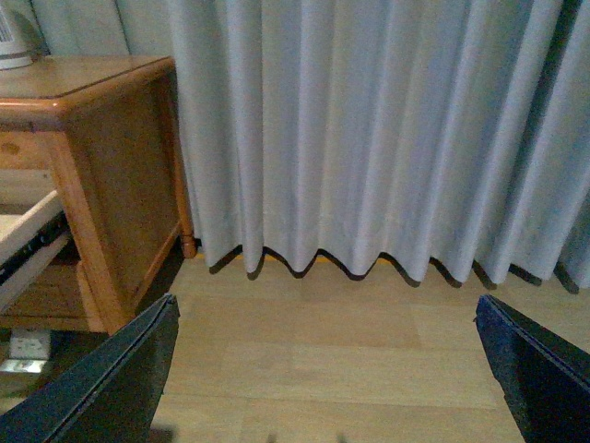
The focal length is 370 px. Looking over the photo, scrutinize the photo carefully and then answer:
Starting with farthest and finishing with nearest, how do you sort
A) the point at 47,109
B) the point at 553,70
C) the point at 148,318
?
the point at 553,70
the point at 47,109
the point at 148,318

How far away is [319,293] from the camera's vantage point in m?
0.909

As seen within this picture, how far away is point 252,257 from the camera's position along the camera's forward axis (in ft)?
3.004

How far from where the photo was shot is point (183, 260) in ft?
3.340

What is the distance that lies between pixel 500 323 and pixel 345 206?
2.617 feet

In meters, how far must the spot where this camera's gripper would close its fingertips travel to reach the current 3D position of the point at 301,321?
0.754

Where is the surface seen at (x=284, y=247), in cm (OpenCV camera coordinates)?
(-2.7, 5.5, 92.8)

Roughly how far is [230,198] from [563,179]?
74.9 cm

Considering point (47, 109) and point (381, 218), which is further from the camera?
point (381, 218)

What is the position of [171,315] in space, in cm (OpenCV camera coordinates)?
(-3.2, 2.3, 9.6)

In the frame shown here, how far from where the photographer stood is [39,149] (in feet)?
1.588

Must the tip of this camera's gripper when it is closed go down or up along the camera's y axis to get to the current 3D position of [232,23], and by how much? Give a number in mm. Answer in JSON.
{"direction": "up", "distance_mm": 391}

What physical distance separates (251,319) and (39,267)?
448mm

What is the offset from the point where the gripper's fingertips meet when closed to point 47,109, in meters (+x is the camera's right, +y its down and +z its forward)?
(-0.307, -0.163, 0.338)

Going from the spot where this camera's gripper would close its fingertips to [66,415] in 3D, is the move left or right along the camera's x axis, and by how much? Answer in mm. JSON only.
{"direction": "left", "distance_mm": 46}

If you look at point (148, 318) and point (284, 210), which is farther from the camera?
point (284, 210)

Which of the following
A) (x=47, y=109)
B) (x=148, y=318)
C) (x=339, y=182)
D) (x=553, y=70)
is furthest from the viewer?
(x=339, y=182)

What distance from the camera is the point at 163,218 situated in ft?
2.629

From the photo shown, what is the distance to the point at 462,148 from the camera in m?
0.799

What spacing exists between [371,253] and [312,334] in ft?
0.844

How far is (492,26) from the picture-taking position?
0.675 metres

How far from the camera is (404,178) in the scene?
84.0 cm

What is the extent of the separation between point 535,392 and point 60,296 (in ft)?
2.220

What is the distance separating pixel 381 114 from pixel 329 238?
0.330 metres

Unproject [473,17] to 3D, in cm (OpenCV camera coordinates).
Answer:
(30.4, -35.5, 62.0)

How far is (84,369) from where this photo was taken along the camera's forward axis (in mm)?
71

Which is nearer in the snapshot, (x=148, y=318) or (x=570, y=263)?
(x=148, y=318)
